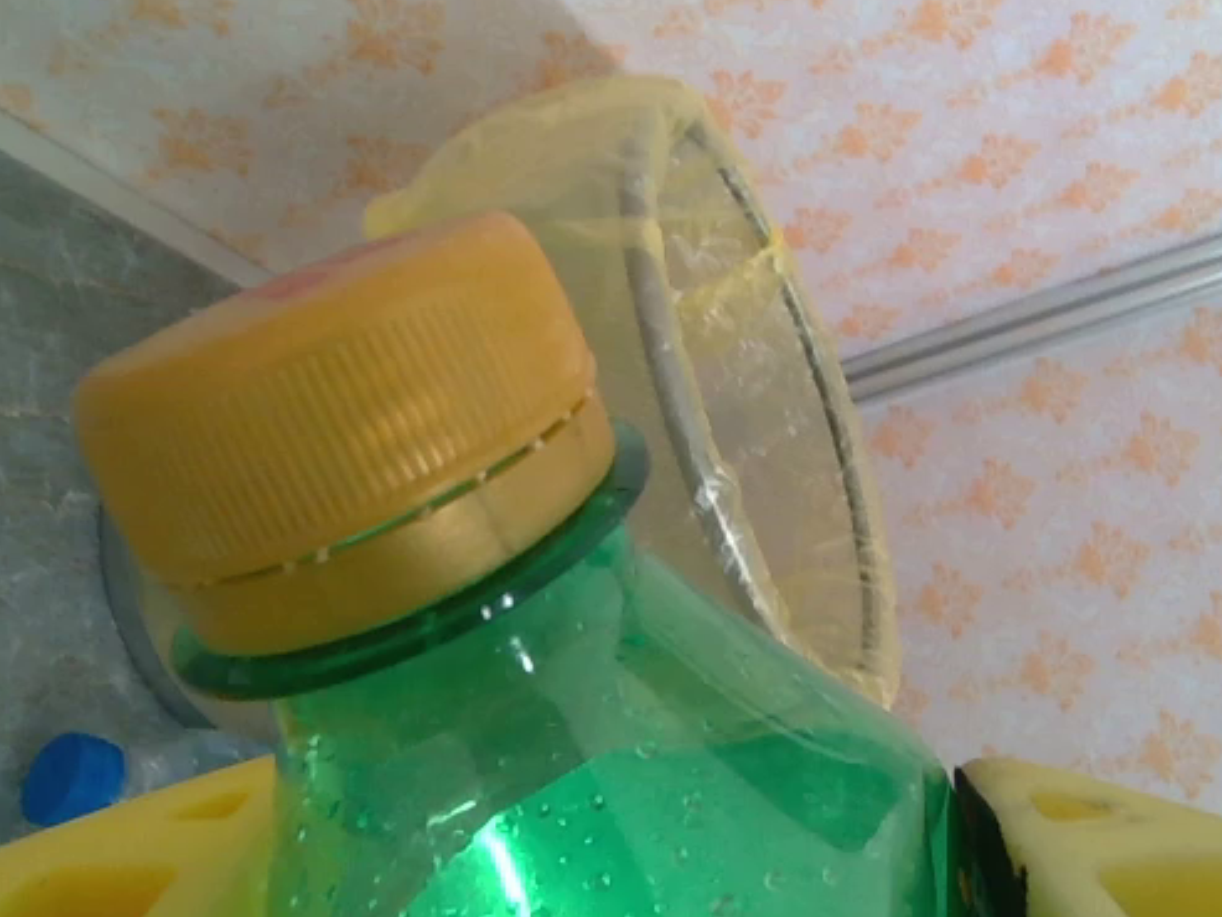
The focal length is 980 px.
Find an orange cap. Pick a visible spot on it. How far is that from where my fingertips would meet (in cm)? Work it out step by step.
Where the fingertips would meet: at (664, 799), depth ≈ 9.4 cm
Orange cap: at (343, 442), depth ≈ 6.4 cm
Forward = object depth - fingertip depth = 6.4 - 9.4 = -3.0 cm
Right of the fingertips ≈ -2.2 cm
Down from the fingertips ≈ -3.4 cm
Straight-line distance = √(forward² + right² + down²) = √((-3.0)² + (-2.2)² + (-3.4)²) = 5.0 cm
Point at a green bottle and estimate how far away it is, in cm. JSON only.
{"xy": [578, 806], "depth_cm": 7.1}
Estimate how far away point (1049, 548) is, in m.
0.745
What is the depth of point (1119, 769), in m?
0.679
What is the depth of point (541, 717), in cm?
7.3
